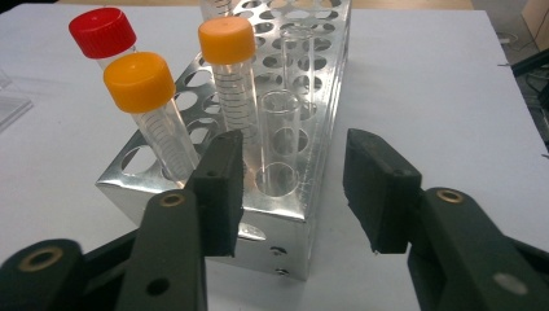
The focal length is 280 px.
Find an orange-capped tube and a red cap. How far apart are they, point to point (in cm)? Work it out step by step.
Orange-capped tube: at (225, 33), depth: about 10.0 cm
Red cap: at (101, 31), depth: about 10.2 cm
Gap across the image: about 4.6 cm
Depth gap = 10.2 - 10.0 = 0.2 cm
Distance = sqrt(gap across the image^2 + depth gap^2) = sqrt(4.6^2 + 0.2^2) = 4.6 cm
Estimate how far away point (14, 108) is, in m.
0.301
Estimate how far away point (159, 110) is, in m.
0.097
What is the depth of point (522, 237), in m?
0.169
